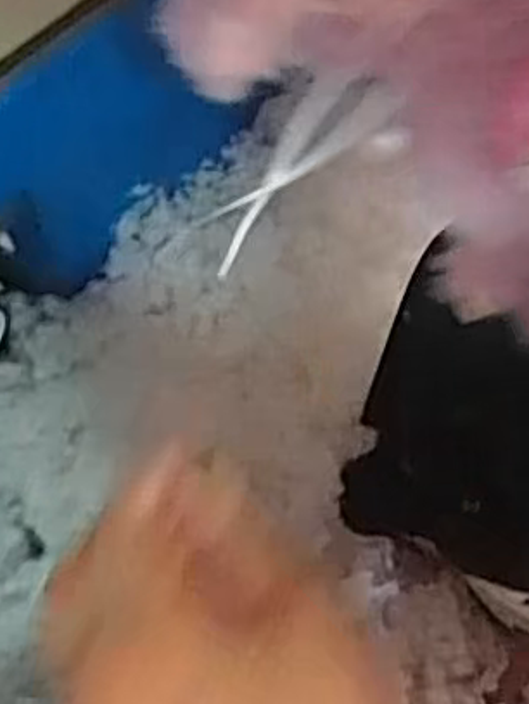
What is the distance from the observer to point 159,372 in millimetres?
693

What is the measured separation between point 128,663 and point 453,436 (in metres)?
0.419

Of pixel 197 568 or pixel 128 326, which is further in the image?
pixel 128 326

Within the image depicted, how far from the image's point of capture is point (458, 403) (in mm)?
651

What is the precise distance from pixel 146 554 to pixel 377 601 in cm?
58.5

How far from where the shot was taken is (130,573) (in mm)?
298

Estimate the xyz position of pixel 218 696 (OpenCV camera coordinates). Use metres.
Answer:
(-0.010, 0.082, 0.274)

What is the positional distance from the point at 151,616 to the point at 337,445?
40.7cm

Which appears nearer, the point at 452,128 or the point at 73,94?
the point at 452,128

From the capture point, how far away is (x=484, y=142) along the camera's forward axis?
0.997ft

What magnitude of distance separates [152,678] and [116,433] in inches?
16.42

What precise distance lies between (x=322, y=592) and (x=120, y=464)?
0.815 feet

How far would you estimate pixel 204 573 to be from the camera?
30.2 centimetres

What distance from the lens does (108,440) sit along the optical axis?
68.8 cm

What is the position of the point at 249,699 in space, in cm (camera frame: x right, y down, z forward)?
(-0.2, 8.4, 27.5)

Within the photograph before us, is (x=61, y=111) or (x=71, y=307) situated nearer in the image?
(x=61, y=111)

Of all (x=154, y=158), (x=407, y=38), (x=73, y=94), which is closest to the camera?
(x=407, y=38)

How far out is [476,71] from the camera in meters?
0.289

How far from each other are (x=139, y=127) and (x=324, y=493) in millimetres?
264

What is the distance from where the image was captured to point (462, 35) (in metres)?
0.285

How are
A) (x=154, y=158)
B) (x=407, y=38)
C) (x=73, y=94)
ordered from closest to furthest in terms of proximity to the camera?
(x=407, y=38)
(x=73, y=94)
(x=154, y=158)

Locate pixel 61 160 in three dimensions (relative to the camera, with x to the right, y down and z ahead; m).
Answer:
(-0.129, -0.122, 0.654)

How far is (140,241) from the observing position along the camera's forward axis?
28.48 inches
